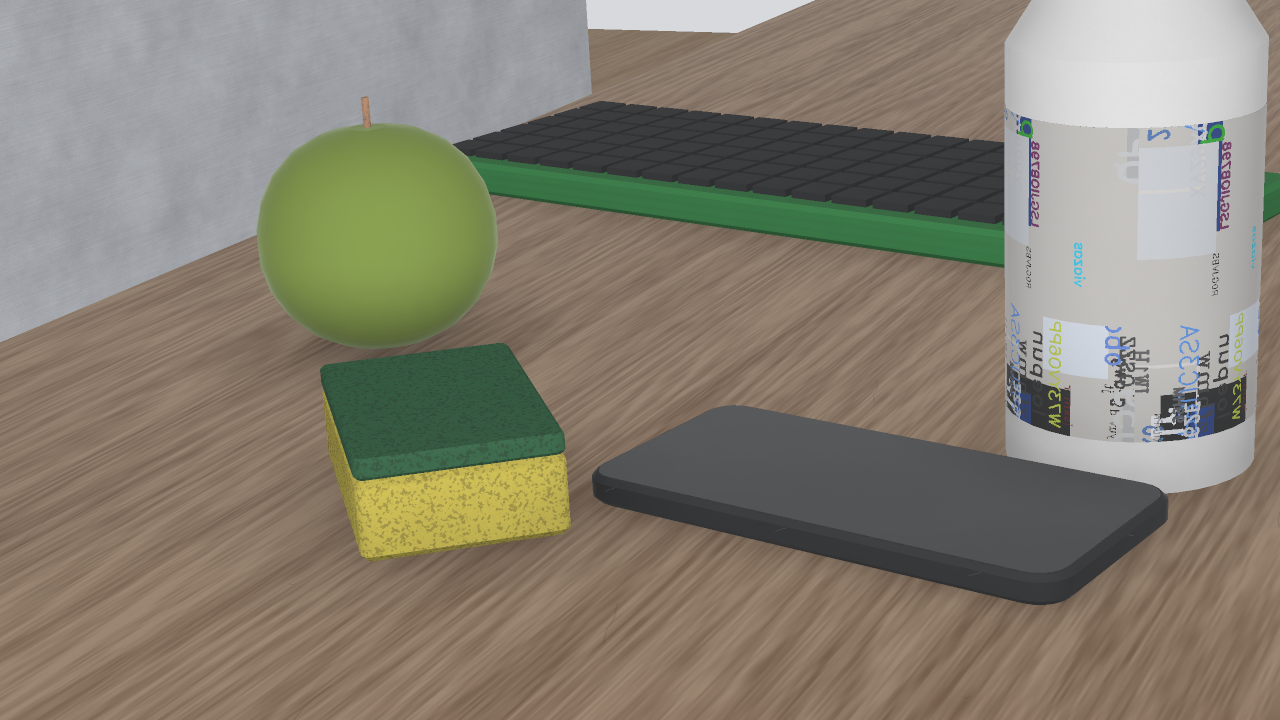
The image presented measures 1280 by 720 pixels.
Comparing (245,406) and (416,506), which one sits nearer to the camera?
(416,506)

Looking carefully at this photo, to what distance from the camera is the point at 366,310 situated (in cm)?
71.0

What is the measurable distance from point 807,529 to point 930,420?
0.11 meters

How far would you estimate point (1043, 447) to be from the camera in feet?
1.94

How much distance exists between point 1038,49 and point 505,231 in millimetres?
365

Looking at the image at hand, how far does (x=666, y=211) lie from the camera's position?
2.918ft

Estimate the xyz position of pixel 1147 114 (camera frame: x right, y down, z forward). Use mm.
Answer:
(129, -62, 549)

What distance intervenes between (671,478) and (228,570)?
4.76 inches

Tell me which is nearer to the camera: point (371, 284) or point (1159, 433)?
point (1159, 433)

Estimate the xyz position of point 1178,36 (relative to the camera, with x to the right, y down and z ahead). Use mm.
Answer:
(136, -82, 547)

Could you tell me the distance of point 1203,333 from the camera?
569 millimetres

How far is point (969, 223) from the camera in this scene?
80.7 cm

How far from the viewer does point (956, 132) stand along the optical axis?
1022 mm

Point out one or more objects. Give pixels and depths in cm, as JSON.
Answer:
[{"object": "phone", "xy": [887, 501], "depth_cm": 56.5}]

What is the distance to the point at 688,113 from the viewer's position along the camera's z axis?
1.01 meters

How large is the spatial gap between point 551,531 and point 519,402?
1.57 inches

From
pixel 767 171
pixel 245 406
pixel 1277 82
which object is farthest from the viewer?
pixel 1277 82

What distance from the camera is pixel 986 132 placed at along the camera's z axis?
40.08 inches
